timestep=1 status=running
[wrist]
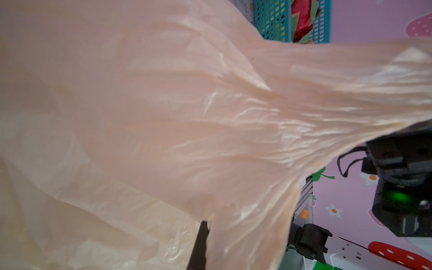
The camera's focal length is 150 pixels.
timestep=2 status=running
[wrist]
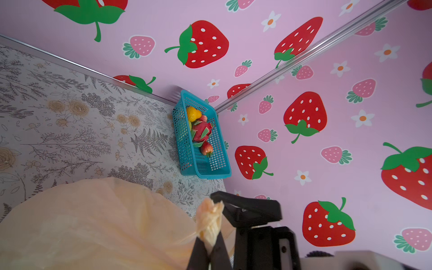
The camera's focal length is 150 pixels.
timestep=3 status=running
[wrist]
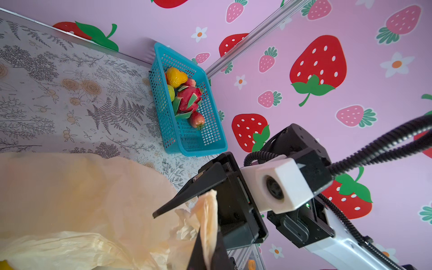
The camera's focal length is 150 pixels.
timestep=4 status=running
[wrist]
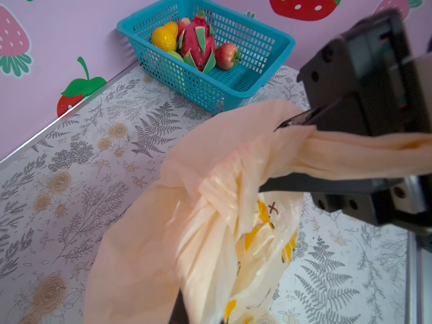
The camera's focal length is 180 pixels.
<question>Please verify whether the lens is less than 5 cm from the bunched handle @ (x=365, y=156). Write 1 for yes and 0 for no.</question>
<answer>0</answer>
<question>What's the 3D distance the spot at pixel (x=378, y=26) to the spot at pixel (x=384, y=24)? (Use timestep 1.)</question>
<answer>1.1 cm</answer>
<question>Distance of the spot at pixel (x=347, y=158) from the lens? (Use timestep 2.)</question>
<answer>59.7 cm</answer>
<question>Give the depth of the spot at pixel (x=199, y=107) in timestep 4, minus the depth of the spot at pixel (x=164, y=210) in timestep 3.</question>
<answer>31.6 cm</answer>
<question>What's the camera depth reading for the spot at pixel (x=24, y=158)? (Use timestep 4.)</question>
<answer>32.1 cm</answer>
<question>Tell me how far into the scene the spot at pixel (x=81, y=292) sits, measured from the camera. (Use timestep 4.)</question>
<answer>23.9 cm</answer>
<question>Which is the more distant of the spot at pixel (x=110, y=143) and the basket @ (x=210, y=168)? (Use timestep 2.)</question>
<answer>the basket @ (x=210, y=168)</answer>
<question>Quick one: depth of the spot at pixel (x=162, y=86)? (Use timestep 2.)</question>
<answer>63.1 cm</answer>
